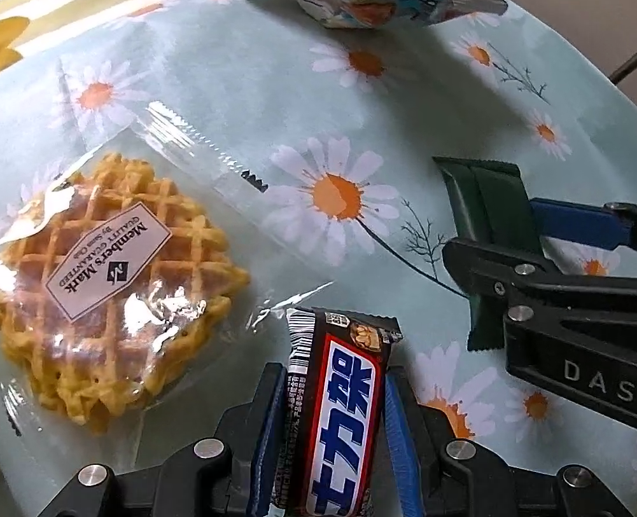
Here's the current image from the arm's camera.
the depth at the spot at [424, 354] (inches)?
6.1 in.
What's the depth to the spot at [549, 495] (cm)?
5.9 cm.
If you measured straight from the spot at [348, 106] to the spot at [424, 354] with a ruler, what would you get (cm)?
13.2 cm.
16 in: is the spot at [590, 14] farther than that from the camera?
Yep.
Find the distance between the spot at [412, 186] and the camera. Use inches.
7.3 in.
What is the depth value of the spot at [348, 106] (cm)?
19.9 cm.
